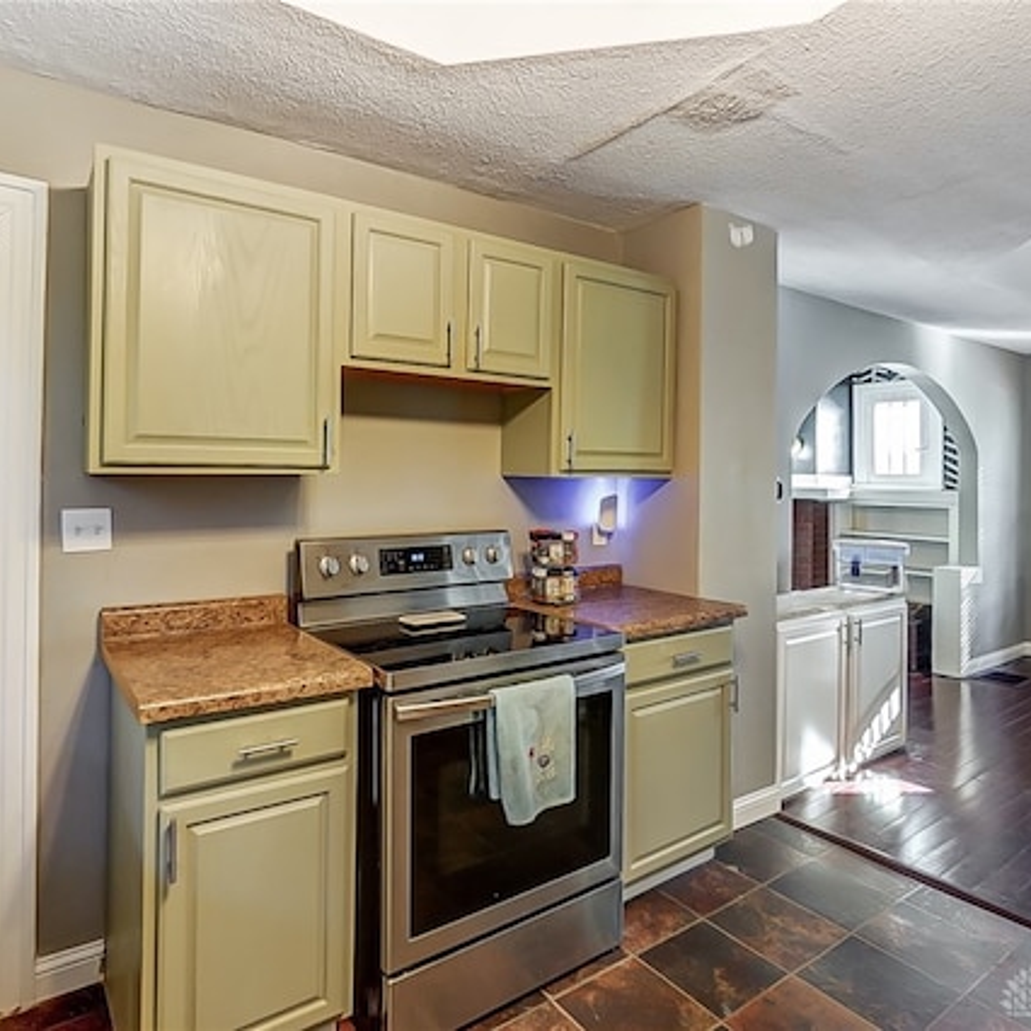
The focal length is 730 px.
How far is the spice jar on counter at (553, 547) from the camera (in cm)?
267.4
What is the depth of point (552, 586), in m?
2.61
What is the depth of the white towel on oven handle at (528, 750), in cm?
190.1
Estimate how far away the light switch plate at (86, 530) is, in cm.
195.9
